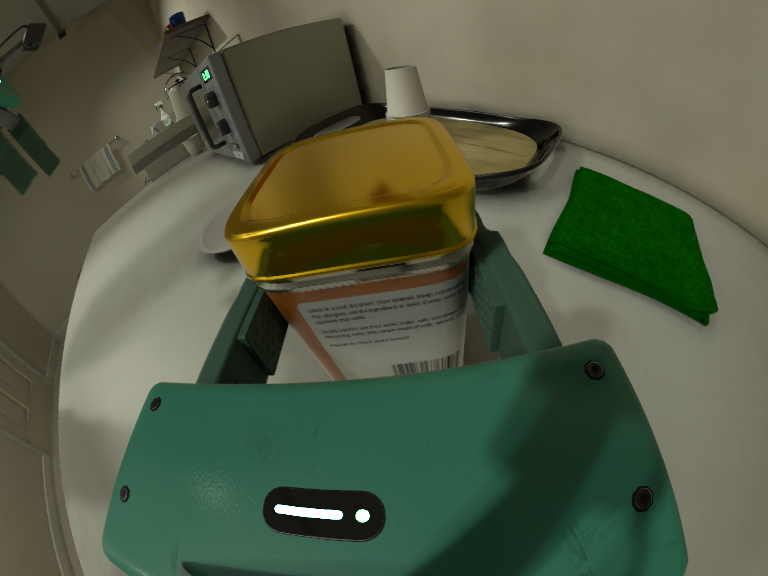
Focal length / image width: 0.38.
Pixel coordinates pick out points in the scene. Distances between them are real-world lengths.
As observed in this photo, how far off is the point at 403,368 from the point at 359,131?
0.352 feet

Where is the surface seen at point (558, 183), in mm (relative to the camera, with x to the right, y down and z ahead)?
(222, -133, 307)

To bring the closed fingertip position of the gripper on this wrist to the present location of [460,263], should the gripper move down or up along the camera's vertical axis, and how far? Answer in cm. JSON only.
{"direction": "down", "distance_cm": 2.3}

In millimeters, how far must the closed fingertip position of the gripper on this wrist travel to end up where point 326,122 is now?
509

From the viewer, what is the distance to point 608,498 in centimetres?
2.4

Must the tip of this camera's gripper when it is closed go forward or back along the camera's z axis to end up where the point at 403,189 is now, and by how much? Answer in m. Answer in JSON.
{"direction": "back", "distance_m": 0.072}

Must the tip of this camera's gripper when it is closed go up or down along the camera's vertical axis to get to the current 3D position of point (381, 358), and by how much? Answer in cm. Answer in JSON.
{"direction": "down", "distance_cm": 6.0}

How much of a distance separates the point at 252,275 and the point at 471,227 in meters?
0.066

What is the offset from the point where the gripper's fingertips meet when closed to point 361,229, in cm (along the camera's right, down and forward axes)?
(0.0, 1.6, -7.4)

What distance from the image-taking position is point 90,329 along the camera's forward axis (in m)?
0.308

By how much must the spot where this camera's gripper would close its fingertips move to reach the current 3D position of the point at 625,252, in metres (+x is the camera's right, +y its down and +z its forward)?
(0.235, -0.004, 0.064)

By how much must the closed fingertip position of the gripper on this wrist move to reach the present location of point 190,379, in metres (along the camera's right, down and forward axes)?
(-0.173, 0.114, 0.073)

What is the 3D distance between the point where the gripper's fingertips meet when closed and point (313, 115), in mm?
582

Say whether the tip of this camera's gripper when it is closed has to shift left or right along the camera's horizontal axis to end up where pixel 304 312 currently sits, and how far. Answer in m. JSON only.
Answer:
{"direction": "left", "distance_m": 0.022}

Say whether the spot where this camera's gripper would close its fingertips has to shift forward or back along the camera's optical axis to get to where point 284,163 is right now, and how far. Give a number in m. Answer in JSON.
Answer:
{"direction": "back", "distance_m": 0.039}

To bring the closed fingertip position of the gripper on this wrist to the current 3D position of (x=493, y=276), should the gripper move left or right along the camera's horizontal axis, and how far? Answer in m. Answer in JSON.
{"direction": "right", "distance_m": 0.038}

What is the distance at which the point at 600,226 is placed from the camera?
235mm

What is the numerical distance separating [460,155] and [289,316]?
7.8 cm

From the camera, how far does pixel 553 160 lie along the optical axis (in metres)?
0.348

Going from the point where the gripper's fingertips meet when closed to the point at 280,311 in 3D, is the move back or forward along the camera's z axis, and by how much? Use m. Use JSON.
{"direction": "back", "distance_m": 0.042}
